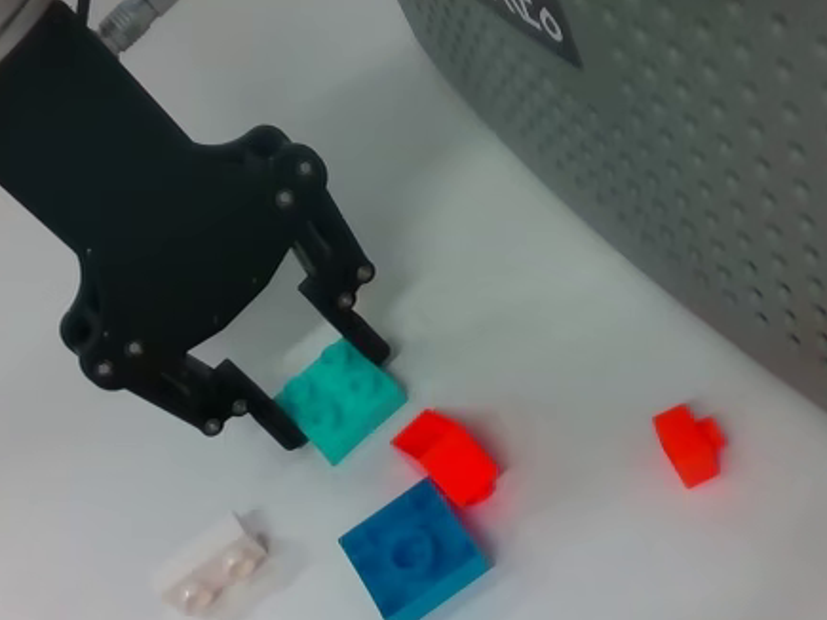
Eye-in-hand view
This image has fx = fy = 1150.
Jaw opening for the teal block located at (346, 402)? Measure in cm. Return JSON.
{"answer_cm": 3.1}
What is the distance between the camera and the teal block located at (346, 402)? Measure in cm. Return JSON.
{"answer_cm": 36.0}
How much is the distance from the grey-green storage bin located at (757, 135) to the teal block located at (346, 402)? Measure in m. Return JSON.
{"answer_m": 0.169}
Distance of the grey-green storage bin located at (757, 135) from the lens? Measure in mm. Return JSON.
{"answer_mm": 226}
